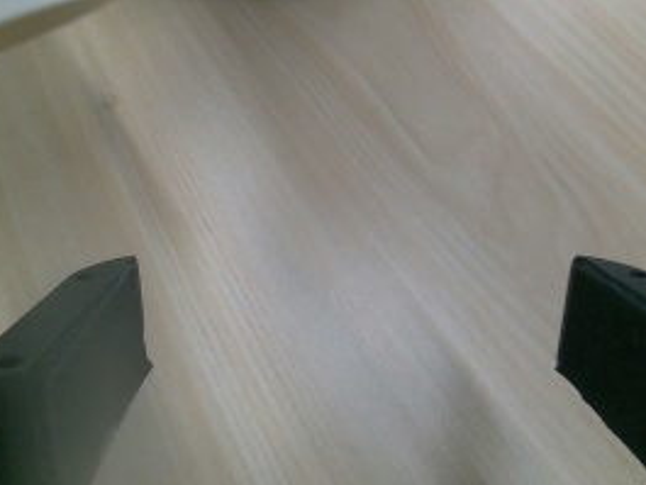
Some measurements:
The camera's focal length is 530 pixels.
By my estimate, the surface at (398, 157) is 6.7 inches from the camera.
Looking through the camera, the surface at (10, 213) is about 6.4 inches away.
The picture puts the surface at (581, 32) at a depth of 7.6 inches.
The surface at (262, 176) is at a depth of 6.6 inches.
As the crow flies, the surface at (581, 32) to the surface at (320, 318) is 5.6 inches.
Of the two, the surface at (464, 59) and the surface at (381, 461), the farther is the surface at (464, 59).
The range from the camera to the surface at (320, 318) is 5.8 inches.
